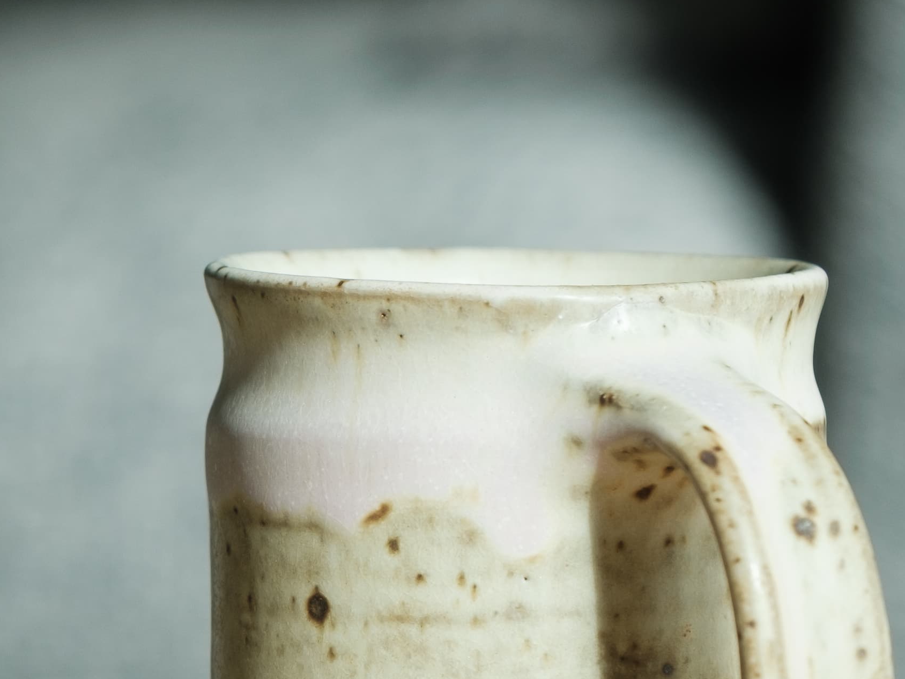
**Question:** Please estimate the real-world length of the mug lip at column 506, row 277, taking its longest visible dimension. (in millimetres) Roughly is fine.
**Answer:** Roughly 80 mm.

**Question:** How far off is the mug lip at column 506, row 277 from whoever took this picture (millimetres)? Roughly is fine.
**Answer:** Roughly 629 mm.

